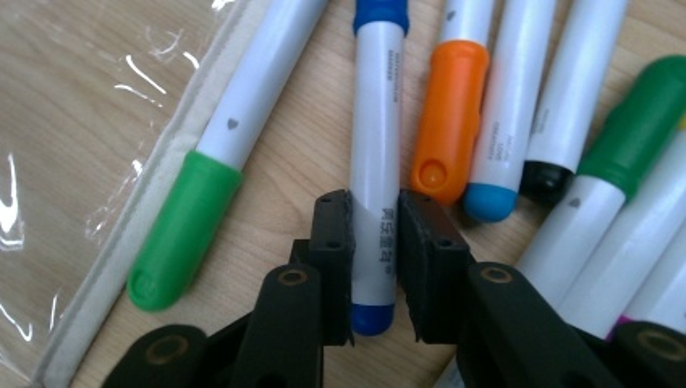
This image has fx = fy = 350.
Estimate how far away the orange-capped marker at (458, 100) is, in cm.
10.3
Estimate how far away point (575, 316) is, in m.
0.099
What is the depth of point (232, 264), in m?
0.112
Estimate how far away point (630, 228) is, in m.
0.100
